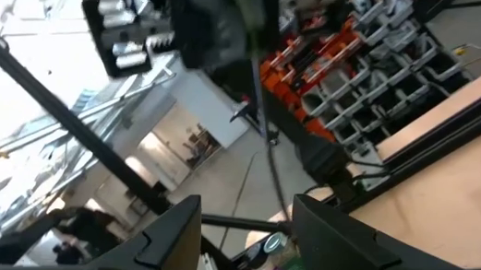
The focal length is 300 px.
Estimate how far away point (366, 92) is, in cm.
199.6
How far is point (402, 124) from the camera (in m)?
1.989
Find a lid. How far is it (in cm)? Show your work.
Location: (276, 241)
Edges: (265, 252), (282, 235)
Apparent span = sqrt((282 - 265)^2 + (252 - 235)^2) = 24 px
Real span: about 4.3 cm
Distance from the camera = focal length * real span / apparent span = 300 * 4.3 / 24 = 53.8 cm
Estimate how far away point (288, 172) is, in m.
3.422
